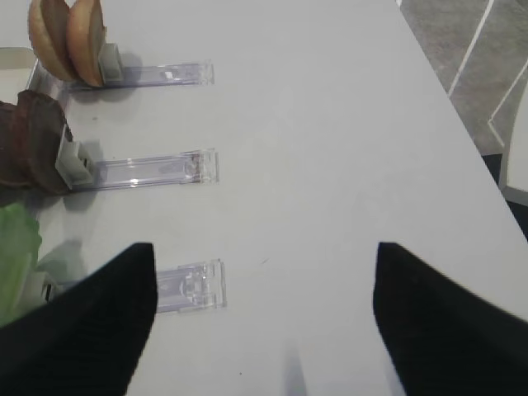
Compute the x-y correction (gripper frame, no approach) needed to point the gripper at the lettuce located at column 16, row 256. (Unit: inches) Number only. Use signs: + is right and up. (-6.7, -3.1)
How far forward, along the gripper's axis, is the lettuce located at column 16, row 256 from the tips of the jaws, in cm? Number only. 13.6
